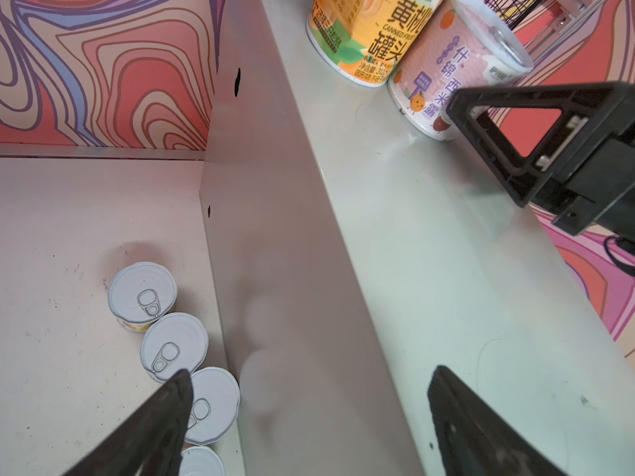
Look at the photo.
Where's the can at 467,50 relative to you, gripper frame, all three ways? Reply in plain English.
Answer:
Move the gripper 0.100 metres to the right, 0.109 metres up and 0.133 metres forward.
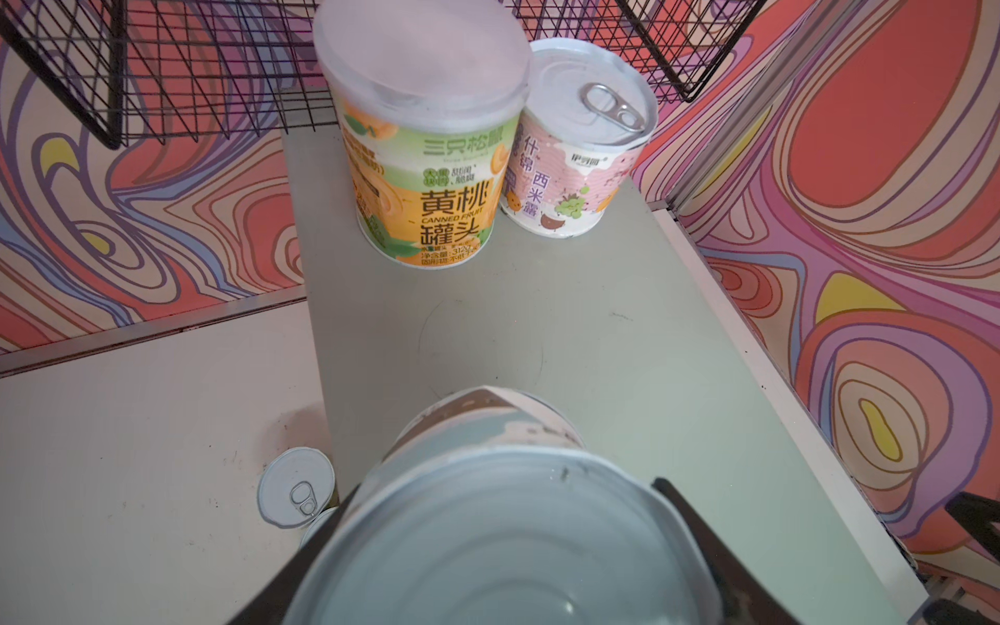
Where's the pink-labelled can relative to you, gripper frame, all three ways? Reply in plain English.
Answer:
Move the gripper 0.042 metres to the right, 0.088 metres up and 0.121 metres forward.
